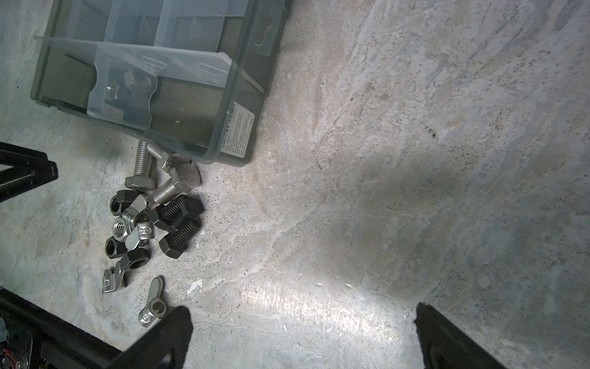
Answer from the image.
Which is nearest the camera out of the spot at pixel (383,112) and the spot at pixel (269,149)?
spot at pixel (383,112)
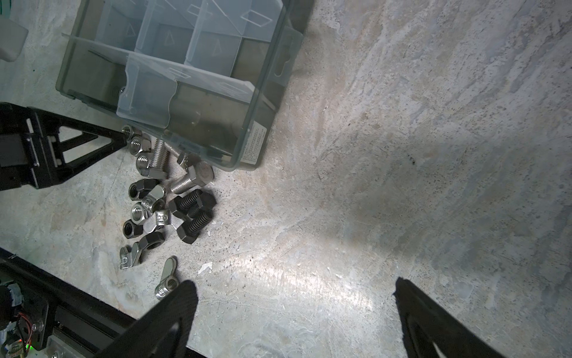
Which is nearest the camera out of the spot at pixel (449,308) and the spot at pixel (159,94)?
spot at pixel (449,308)
